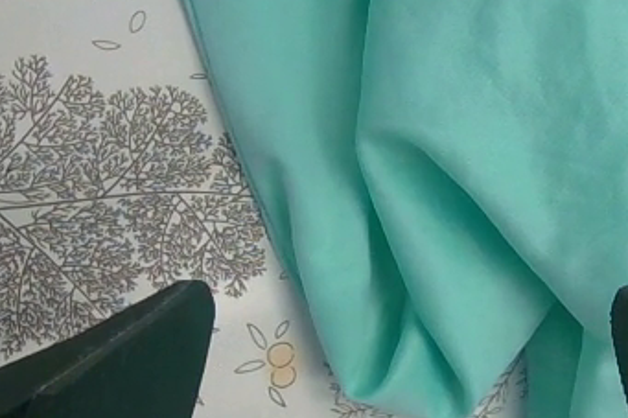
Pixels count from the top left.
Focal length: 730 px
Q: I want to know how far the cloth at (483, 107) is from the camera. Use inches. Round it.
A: 9 in.
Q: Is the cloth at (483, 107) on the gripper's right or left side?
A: Right.
